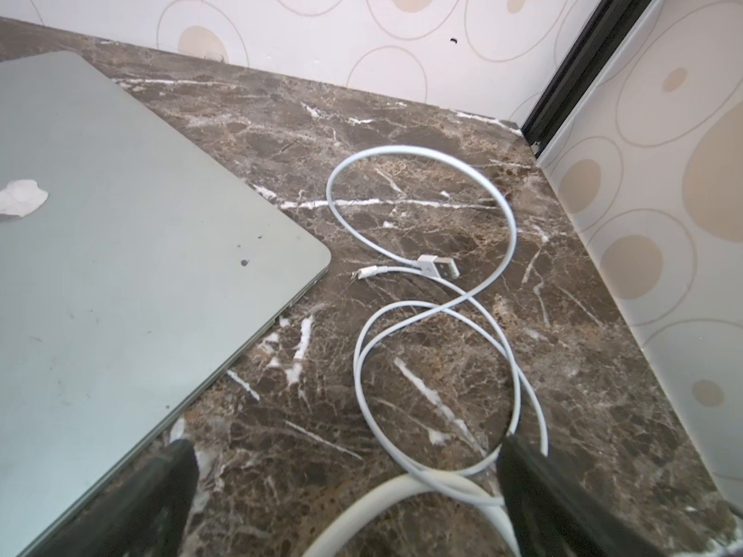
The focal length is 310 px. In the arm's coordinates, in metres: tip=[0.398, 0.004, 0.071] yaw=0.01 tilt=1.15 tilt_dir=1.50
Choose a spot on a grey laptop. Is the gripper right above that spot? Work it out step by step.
Grey laptop: at (77, 314)
Spot straight below the gripper: (323, 483)
Gap right in the image ≈ -0.124 m
Gap up in the image ≈ 0.058 m
Image right, in the arm's axes = (cos(yaw), sin(yaw)) = (cos(0.01), sin(0.01)) = (1.000, 0.010)
Image up, in the arm's axes = (-sin(yaw), cos(yaw)) = (-0.010, 1.000)
Move = gap right × image right + gap up × image up = -0.124 × (1.000, 0.010) + 0.058 × (-0.010, 1.000) = (-0.125, 0.057) m
Target = tip + move = (0.398, 0.004) + (-0.125, 0.057) = (0.273, 0.061) m
Distance to move = √((-0.125)² + 0.057²) = 0.137 m
Lined up (within 0.02 m)? 0.137 ≥ 0.02, so no
